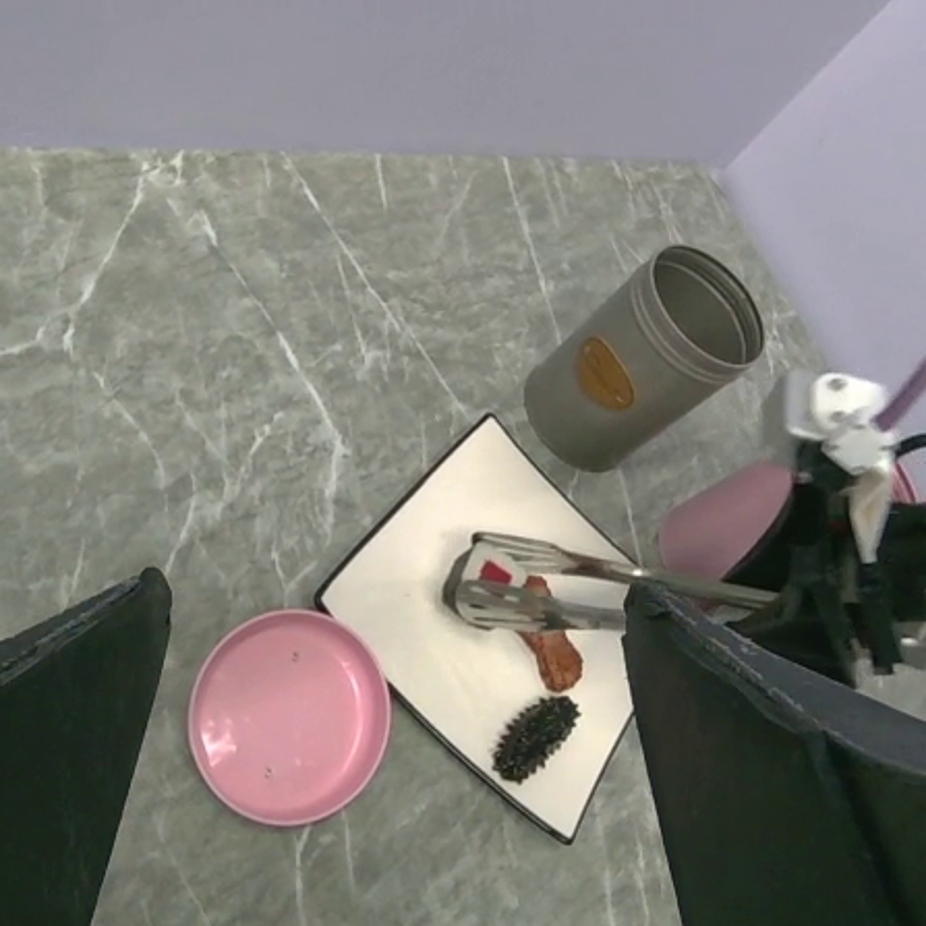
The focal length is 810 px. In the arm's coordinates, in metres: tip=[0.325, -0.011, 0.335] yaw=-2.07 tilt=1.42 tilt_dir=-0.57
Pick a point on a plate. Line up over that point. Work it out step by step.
Plate: pixel (288, 703)
Going straight down, the gripper lands at: (138, 824)
Gap right in the picture ≈ 0.069 m
Gap up in the picture ≈ 0.068 m
Picture right, in the arm's axes = (cos(yaw), sin(yaw)) = (cos(-2.07), sin(-2.07)) = (-0.479, -0.878)
Picture up, in the arm's axes = (-sin(yaw), cos(yaw)) = (0.878, -0.479)
Move = gap right × picture right + gap up × picture up = 0.069 × (-0.479, -0.878) + 0.068 × (0.878, -0.479) = (0.027, -0.093) m
New position = tip + move = (0.325, -0.011) + (0.027, -0.093) = (0.352, -0.104) m
Length of the move = √(0.027² + (-0.093)²) = 0.097 m
Lined up before moving (within 0.02 m)? 0.097 ≥ 0.02, so no
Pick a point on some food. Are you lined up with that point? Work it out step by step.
Food: pixel (533, 736)
Going straight down, the gripper lands at: (138, 824)
Gap right in the picture ≈ 0.222 m
Gap up in the picture ≈ 0.065 m
Picture right, in the arm's axes = (cos(yaw), sin(yaw)) = (cos(-2.07), sin(-2.07)) = (-0.479, -0.878)
Picture up, in the arm's axes = (-sin(yaw), cos(yaw)) = (0.878, -0.479)
Move = gap right × picture right + gap up × picture up = 0.222 × (-0.479, -0.878) + 0.065 × (0.878, -0.479) = (-0.049, -0.226) m
New position = tip + move = (0.325, -0.011) + (-0.049, -0.226) = (0.276, -0.237) m
Length of the move = √((-0.049)² + (-0.226)²) = 0.231 m
Lined up (within 0.02 m)? 0.231 ≥ 0.02, so no
